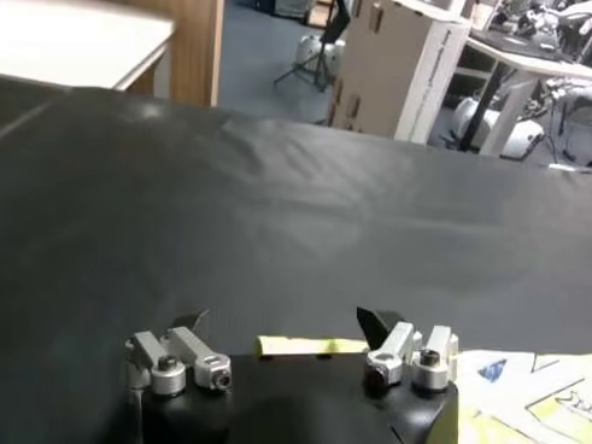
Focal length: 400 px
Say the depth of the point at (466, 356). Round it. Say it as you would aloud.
Twenty-four centimetres.
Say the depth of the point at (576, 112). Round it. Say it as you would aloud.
Four hundred fifteen centimetres.
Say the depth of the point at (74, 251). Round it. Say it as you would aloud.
Twenty-six centimetres.
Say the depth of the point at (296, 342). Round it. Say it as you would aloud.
Twenty-three centimetres.
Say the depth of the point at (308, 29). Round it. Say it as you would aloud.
Five hundred thirty-eight centimetres.
